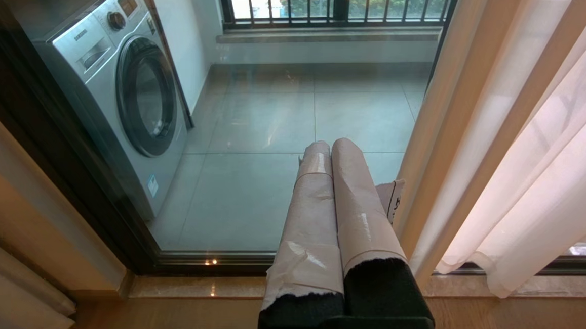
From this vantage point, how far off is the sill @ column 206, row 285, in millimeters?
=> roughly 1182 mm
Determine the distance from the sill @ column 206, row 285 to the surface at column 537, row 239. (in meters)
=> roughly 1.095 m
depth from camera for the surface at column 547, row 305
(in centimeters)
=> roughly 114.8 cm
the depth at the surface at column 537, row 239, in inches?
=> roughly 37.2 in
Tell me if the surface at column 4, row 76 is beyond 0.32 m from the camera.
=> yes
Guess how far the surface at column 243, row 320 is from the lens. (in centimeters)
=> roughly 110.6 cm
